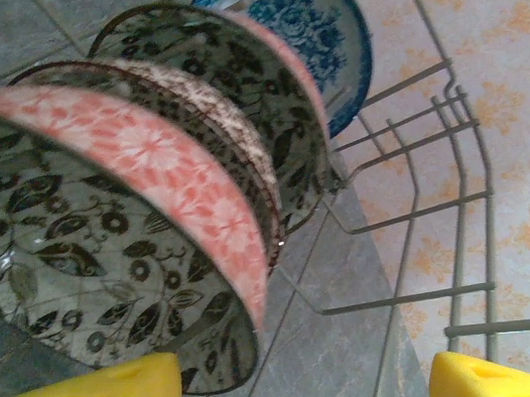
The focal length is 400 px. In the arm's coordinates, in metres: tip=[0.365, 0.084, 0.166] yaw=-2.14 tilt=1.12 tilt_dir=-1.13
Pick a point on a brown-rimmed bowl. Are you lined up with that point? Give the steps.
Brown-rimmed bowl: at (195, 106)
Where the gripper would land if lowered straight down: (74, 383)
Gap right in the image ≈ -0.025 m, after correcting for the viewing angle (in raw pixels, the point is right of the landing spot)
Gap up in the image ≈ 0.076 m
Image right, in the arm's axes = (cos(yaw), sin(yaw)) = (cos(-2.14), sin(-2.14)) = (-0.539, -0.842)
Image up, in the arm's axes = (-sin(yaw), cos(yaw)) = (0.842, -0.539)
Move = gap right × image right + gap up × image up = -0.025 × (-0.539, -0.842) + 0.076 × (0.842, -0.539) = (0.077, -0.020) m
New position = tip + move = (0.365, 0.084) + (0.077, -0.020) = (0.442, 0.064) m
Distance to move = √(0.077² + (-0.020)²) = 0.080 m
Lined up (within 0.02 m)? 0.080 ≥ 0.02, so no
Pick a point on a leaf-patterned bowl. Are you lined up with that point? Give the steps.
Leaf-patterned bowl: at (222, 40)
Where the gripper would land if lowered straight down: (74, 383)
Gap right in the image ≈ -0.017 m, after correcting for the viewing angle (in raw pixels, the point is right of the landing spot)
Gap up in the image ≈ 0.115 m
Image right, in the arm's axes = (cos(yaw), sin(yaw)) = (cos(-2.14), sin(-2.14)) = (-0.539, -0.842)
Image up, in the arm's axes = (-sin(yaw), cos(yaw)) = (0.842, -0.539)
Move = gap right × image right + gap up × image up = -0.017 × (-0.539, -0.842) + 0.115 × (0.842, -0.539) = (0.106, -0.048) m
New position = tip + move = (0.365, 0.084) + (0.106, -0.048) = (0.471, 0.036) m
Distance to move = √(0.106² + (-0.048)²) = 0.116 m
Lined up (within 0.02 m)? 0.116 ≥ 0.02, so no
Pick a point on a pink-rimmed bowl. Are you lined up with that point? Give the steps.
Pink-rimmed bowl: at (151, 177)
Where the gripper would land if lowered straight down: (74, 383)
Gap right in the image ≈ -0.043 m, after correcting for the viewing angle (in raw pixels, the point is right of the landing spot)
Gap up in the image ≈ 0.036 m
Image right, in the arm's axes = (cos(yaw), sin(yaw)) = (cos(-2.14), sin(-2.14)) = (-0.539, -0.842)
Image up, in the arm's axes = (-sin(yaw), cos(yaw)) = (0.842, -0.539)
Move = gap right × image right + gap up × image up = -0.043 × (-0.539, -0.842) + 0.036 × (0.842, -0.539) = (0.053, 0.017) m
New position = tip + move = (0.365, 0.084) + (0.053, 0.017) = (0.418, 0.101) m
Distance to move = √(0.053² + 0.017²) = 0.056 m
Lined up (within 0.02 m)? 0.056 ≥ 0.02, so no
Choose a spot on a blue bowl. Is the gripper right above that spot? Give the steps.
Blue bowl: at (316, 26)
Where the gripper would land if lowered straight down: (74, 383)
Gap right in the image ≈ 0.068 m
Gap up in the image ≈ 0.220 m
Image right, in the arm's axes = (cos(yaw), sin(yaw)) = (cos(-2.14), sin(-2.14)) = (-0.539, -0.842)
Image up, in the arm's axes = (-sin(yaw), cos(yaw)) = (0.842, -0.539)
Move = gap right × image right + gap up × image up = 0.068 × (-0.539, -0.842) + 0.220 × (0.842, -0.539) = (0.149, -0.176) m
New position = tip + move = (0.365, 0.084) + (0.149, -0.176) = (0.514, -0.092) m
Distance to move = √(0.149² + (-0.176)²) = 0.231 m
Lined up (within 0.02 m)? 0.231 ≥ 0.02, so no
